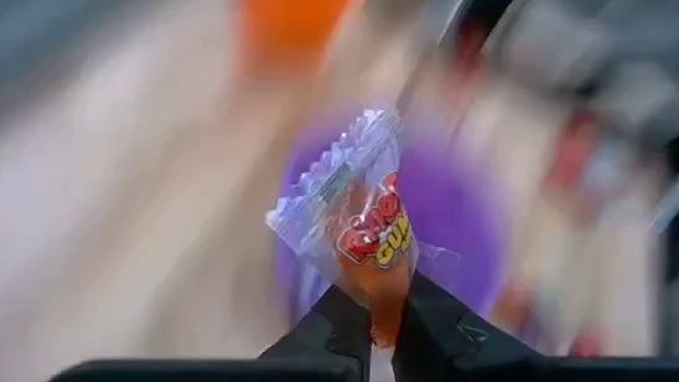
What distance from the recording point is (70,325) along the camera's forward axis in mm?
311

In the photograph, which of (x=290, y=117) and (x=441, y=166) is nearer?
(x=441, y=166)

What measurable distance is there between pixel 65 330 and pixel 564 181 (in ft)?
1.936

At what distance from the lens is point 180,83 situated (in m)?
0.453

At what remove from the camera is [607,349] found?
43.5 centimetres

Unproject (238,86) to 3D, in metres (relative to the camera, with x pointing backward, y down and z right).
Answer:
(-0.474, -0.122, -0.118)

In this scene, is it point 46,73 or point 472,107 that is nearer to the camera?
point 46,73

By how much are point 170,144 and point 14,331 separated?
8.08 inches

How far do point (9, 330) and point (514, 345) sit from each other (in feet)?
1.229

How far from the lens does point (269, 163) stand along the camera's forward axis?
43.4 cm

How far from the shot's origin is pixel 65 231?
34.5 centimetres

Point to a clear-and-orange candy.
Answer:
(357,220)

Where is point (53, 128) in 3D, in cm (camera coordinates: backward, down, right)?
(-38.7, -6.0, -27.5)

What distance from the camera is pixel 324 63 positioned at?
20.88 inches

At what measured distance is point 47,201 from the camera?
35.2 cm

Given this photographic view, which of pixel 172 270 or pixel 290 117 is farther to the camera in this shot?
pixel 290 117

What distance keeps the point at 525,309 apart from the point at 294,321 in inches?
10.05

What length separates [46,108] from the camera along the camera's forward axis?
1.294ft
